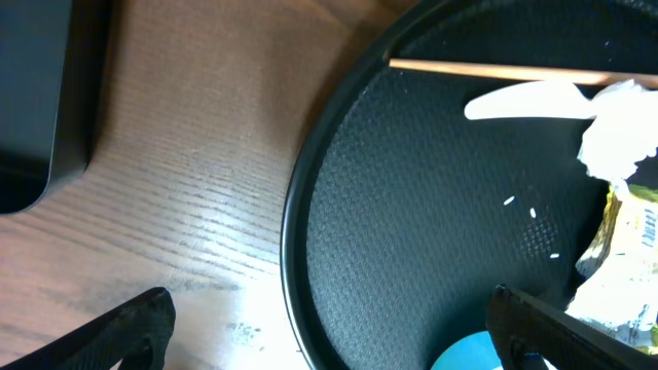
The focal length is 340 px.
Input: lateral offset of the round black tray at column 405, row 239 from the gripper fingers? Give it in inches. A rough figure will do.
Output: 2 inches to the right
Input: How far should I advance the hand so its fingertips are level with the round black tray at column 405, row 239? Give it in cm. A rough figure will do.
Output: approx. 12 centimetres
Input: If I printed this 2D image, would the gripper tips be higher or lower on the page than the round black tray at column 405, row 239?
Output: lower
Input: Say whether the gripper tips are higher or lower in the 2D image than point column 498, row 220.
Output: lower
